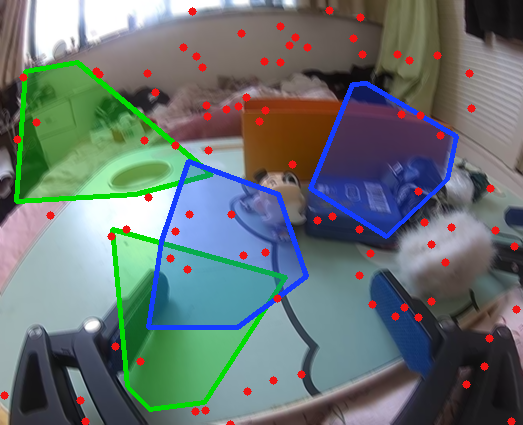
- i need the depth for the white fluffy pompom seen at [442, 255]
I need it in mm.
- 86 mm or so.
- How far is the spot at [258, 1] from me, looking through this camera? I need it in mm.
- Depth: 1042 mm.
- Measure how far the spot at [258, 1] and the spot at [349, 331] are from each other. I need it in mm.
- I'd say 1639 mm.
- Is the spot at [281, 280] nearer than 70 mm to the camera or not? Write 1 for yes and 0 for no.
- 0
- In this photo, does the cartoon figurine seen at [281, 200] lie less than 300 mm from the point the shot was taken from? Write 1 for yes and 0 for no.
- 1
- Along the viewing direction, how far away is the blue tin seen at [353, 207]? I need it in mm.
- Somewhere near 145 mm.
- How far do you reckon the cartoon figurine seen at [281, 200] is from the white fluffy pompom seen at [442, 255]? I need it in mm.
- That's roughly 94 mm.
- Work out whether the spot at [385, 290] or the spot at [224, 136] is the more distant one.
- The spot at [224, 136], it's more distant.
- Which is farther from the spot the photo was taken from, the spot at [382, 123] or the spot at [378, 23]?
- It would be the spot at [378, 23].
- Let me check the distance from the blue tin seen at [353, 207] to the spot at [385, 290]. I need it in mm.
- About 66 mm apart.
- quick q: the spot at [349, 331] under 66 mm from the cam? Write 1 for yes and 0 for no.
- 0
